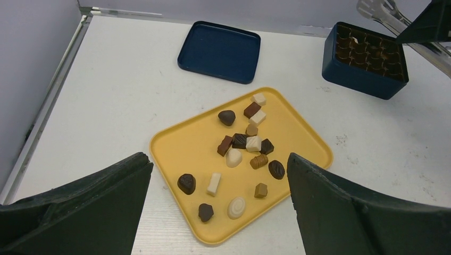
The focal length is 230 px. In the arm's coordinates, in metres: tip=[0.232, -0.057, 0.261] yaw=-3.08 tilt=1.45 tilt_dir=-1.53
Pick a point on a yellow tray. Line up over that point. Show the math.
Yellow tray: at (180, 149)
Going straight down, the gripper lands at: (199, 226)
Gap right in the picture ≈ -0.044 m
Gap up in the picture ≈ 0.133 m
Picture right, in the arm's axes = (cos(yaw), sin(yaw)) = (cos(-3.08), sin(-3.08)) = (-0.998, -0.062)
Picture up, in the arm's axes = (-sin(yaw), cos(yaw)) = (0.062, -0.998)
Move = gap right × picture right + gap up × picture up = -0.044 × (-0.998, -0.062) + 0.133 × (0.062, -0.998) = (0.052, -0.130) m
Target = tip + move = (0.232, -0.057) + (0.052, -0.130) = (0.284, -0.187) m
Distance to move = √(0.052² + (-0.130)²) = 0.140 m
Lined up to begin with (within 0.02 m)? 0.140 ≥ 0.02, so no
